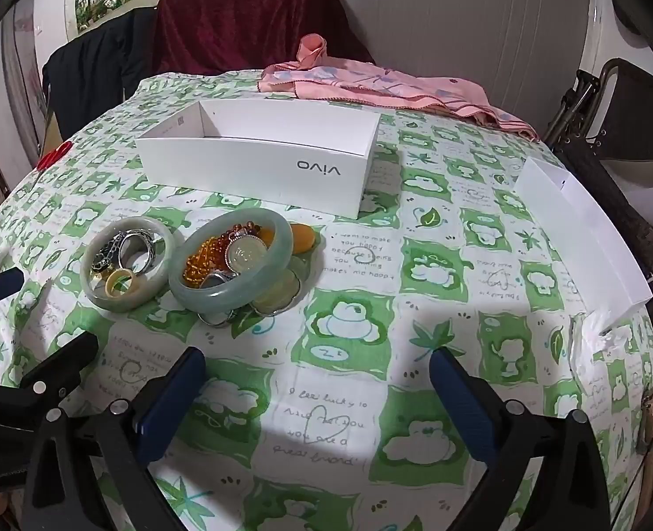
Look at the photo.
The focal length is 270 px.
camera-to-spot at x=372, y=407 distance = 10.2 centimetres
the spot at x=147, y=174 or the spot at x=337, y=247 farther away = the spot at x=147, y=174
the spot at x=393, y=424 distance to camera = 9.8 centimetres
